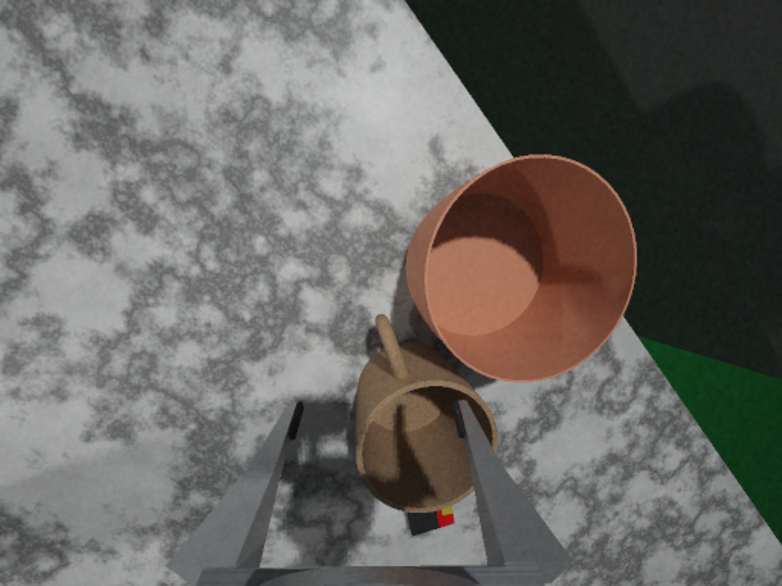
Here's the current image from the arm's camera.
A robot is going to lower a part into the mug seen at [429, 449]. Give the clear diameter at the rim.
0.09 m

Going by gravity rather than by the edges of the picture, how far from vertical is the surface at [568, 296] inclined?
3 degrees

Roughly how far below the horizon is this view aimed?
78 degrees

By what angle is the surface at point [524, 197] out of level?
84 degrees

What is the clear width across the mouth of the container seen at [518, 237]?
0.13 m

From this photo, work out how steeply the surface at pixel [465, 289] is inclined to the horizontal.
0 degrees

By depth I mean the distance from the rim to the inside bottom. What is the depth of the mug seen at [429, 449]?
0.08 m

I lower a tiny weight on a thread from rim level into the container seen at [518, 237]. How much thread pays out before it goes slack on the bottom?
0.08 m

